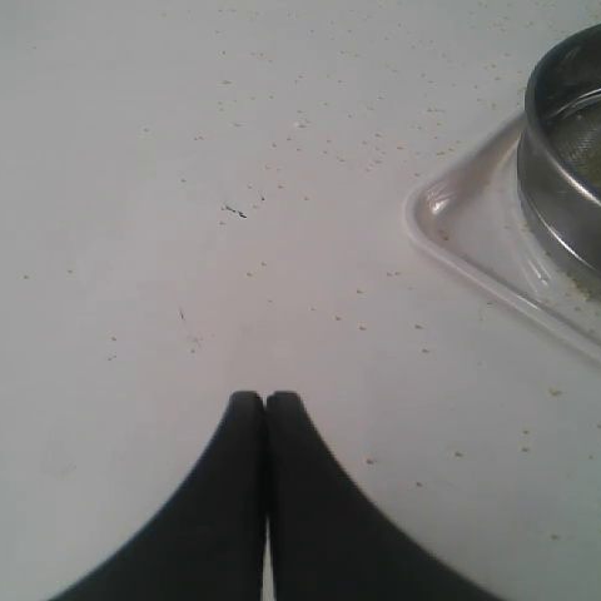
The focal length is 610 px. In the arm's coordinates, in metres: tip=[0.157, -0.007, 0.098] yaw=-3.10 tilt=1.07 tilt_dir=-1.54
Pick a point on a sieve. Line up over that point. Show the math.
Sieve: at (589, 138)
Spot straight below the gripper: (254, 586)
Offset right in the picture ≈ 0.179 m
Offset up in the picture ≈ 0.217 m
Picture right, in the arm's axes = (cos(yaw), sin(yaw)) = (cos(-3.10), sin(-3.10)) = (-0.999, -0.042)
Picture up, in the arm's axes = (-sin(yaw), cos(yaw)) = (0.042, -0.999)
Move = offset right * picture right + offset up * picture up = 0.179 * (-0.999, -0.042) + 0.217 * (0.042, -0.999) = (-0.170, -0.224) m
Target = tip + move = (0.157, -0.007) + (-0.170, -0.224) = (-0.013, -0.231) m
Distance to move = sqrt((-0.170)^2 + (-0.224)^2) = 0.281 m
Lined up already (within 0.02 m)? 0.281 >= 0.02, so no
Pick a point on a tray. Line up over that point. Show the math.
Tray: at (463, 218)
Spot straight below the gripper: (254, 586)
Offset right in the picture ≈ 0.105 m
Offset up in the picture ≈ 0.167 m
Picture right, in the arm's axes = (cos(yaw), sin(yaw)) = (cos(-3.10), sin(-3.10)) = (-0.999, -0.042)
Picture up, in the arm's axes = (-sin(yaw), cos(yaw)) = (0.042, -0.999)
Move = offset right * picture right + offset up * picture up = 0.105 * (-0.999, -0.042) + 0.167 * (0.042, -0.999) = (-0.098, -0.171) m
Target = tip + move = (0.157, -0.007) + (-0.098, -0.171) = (0.059, -0.178) m
Distance to move = sqrt((-0.098)^2 + (-0.171)^2) = 0.197 m
Lined up already (within 0.02 m)? 0.197 >= 0.02, so no
